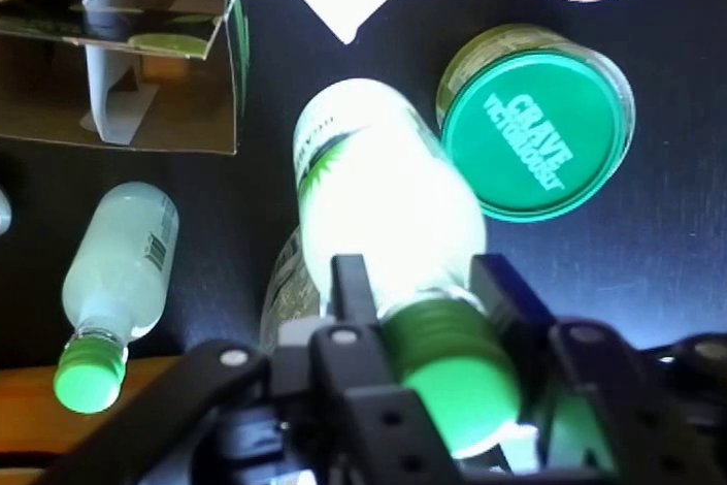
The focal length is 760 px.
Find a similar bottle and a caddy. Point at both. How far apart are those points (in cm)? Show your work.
Similar bottle: pixel (123, 258), depth ≈ 35.8 cm
Caddy: pixel (169, 103), depth ≈ 36.2 cm
Gap across the image ≈ 7.7 cm
Depth gap = 36.2 − 35.8 = 0.4 cm
Total distance = √(gap across the image² + depth gap²) = √(7.7² + 0.4²) = 7.7 cm
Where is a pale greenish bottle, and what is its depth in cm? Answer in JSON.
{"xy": [387, 195], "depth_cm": 19.3}
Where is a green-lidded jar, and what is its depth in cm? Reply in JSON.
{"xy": [541, 132], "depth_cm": 37.1}
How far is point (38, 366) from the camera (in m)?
0.493
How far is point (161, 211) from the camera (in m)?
0.419
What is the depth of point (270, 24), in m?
0.408
